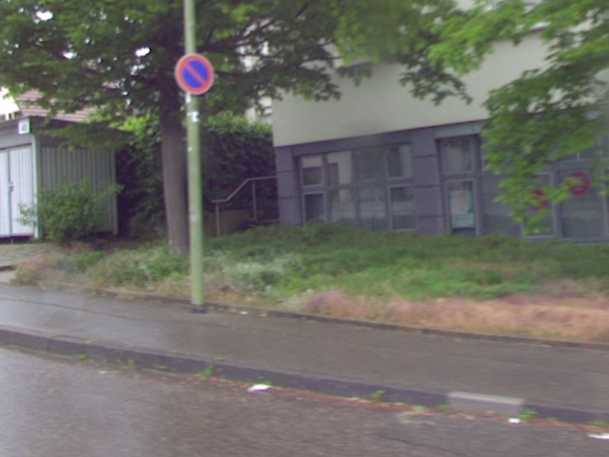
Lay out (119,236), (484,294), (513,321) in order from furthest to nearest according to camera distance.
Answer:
(119,236) → (484,294) → (513,321)

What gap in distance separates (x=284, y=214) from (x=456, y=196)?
363cm

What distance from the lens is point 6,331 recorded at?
1612 centimetres

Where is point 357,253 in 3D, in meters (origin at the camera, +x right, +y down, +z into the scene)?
(0.71, 0.31, 11.31)

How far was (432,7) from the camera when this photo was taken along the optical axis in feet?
29.1

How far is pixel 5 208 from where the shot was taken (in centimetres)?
1616

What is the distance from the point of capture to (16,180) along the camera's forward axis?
15937 mm

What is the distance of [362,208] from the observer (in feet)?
51.2

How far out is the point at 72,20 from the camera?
12.4 m

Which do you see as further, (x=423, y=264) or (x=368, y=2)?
(x=423, y=264)

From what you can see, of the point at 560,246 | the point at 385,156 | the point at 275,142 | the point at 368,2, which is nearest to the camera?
the point at 368,2

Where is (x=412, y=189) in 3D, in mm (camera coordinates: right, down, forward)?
(1911, -670, 14924)

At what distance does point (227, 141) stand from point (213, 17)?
24.1 feet

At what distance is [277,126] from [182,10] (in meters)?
9.72

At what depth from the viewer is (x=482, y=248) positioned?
11953mm

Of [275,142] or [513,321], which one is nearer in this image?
[513,321]

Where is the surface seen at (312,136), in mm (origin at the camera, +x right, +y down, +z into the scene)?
(157, -1666, 15721)

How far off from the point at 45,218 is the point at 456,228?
23.6ft

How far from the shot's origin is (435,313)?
25.9ft

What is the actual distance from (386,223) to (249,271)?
5547 mm

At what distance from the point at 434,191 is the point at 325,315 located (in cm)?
631

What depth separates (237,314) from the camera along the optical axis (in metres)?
8.88

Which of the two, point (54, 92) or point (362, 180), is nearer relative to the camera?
point (54, 92)
